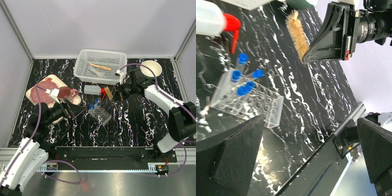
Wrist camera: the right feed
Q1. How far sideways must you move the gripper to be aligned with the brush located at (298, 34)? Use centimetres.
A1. Left 2.5cm

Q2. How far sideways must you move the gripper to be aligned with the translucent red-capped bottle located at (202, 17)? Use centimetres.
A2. Left 19.1cm

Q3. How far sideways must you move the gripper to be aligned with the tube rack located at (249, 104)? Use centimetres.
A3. Left 13.7cm

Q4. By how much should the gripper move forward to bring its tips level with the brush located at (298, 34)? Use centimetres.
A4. Roughly 18.9cm

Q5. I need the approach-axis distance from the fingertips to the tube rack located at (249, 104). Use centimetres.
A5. Roughly 13.2cm

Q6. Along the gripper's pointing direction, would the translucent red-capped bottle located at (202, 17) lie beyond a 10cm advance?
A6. Yes

